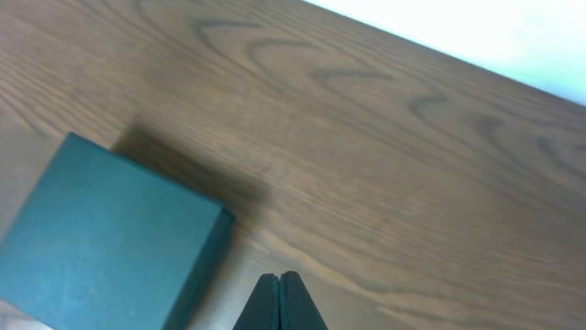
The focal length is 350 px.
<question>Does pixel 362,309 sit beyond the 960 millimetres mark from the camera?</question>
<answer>no</answer>
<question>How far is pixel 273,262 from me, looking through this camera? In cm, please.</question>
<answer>That's 42 centimetres.</answer>
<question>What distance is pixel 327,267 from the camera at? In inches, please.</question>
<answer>I'd say 16 inches.</answer>
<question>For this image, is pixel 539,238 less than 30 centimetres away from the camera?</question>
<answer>no</answer>
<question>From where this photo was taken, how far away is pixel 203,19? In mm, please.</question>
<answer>The depth is 512 millimetres.</answer>
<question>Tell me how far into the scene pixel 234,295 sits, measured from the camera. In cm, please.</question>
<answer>Around 41 centimetres.</answer>
